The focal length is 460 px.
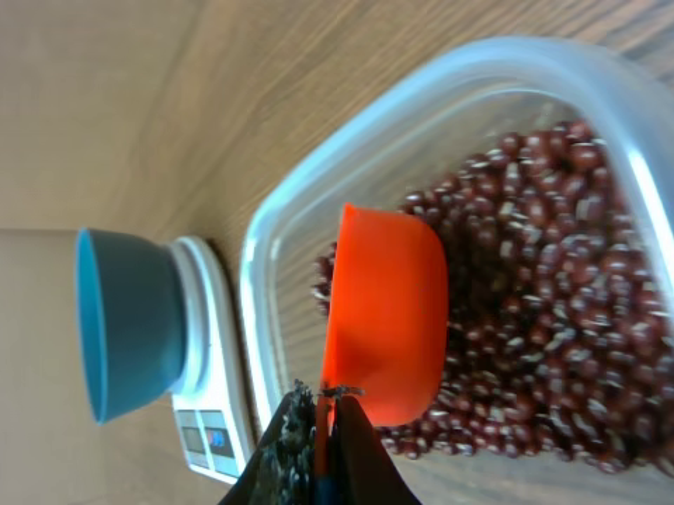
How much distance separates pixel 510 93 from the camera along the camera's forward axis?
0.100 meters

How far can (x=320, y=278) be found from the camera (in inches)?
7.83

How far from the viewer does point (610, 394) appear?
11.6 centimetres

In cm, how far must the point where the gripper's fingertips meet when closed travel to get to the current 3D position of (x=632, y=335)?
7.3

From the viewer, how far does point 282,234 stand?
17.8cm

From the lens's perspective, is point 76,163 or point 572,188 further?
point 76,163

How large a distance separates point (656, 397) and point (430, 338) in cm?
5.3

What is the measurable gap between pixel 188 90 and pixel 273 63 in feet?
0.612

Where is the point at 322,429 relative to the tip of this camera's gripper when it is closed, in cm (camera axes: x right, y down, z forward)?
(-0.2, -0.4, -1.8)

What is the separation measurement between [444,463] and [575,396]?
9.5cm

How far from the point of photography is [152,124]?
1.950 feet

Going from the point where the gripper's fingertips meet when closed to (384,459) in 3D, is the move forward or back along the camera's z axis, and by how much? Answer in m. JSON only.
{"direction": "back", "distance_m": 0.029}

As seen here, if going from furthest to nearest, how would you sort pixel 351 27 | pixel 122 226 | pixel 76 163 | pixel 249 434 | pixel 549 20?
pixel 122 226 > pixel 76 163 > pixel 249 434 > pixel 351 27 > pixel 549 20

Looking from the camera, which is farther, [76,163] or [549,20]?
[76,163]

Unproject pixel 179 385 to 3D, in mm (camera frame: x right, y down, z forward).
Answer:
(-134, 112, 385)

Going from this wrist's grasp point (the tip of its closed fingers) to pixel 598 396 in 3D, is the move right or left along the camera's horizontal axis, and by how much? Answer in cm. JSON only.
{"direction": "right", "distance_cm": 6.9}

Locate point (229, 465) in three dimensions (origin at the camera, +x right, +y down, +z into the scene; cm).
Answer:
(-8.7, 17.2, 36.6)

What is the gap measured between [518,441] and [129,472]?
0.869 meters

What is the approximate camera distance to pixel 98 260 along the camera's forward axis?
334mm

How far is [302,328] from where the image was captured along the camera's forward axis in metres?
0.193

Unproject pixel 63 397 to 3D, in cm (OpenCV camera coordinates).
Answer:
(-62.1, 33.0, 102.5)

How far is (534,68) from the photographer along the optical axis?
8.4 cm

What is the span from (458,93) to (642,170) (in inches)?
1.76

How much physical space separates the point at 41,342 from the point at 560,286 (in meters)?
1.168

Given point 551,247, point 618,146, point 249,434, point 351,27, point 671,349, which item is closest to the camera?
point 618,146

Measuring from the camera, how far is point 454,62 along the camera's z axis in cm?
9.7
